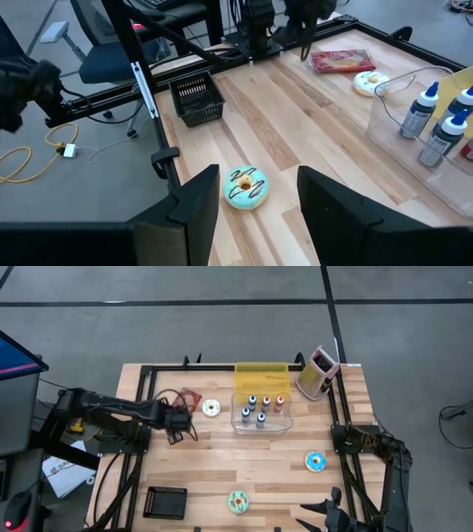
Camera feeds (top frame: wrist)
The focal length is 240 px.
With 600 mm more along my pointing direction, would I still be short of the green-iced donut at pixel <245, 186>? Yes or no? no
